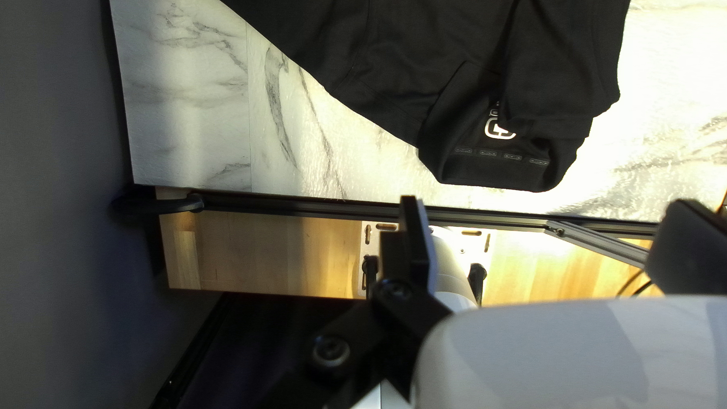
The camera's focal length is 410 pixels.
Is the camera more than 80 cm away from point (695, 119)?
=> no
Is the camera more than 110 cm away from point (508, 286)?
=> no
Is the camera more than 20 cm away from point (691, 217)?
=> no
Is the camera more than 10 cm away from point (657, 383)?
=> no
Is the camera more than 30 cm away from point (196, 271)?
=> yes
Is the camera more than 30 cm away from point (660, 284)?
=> no
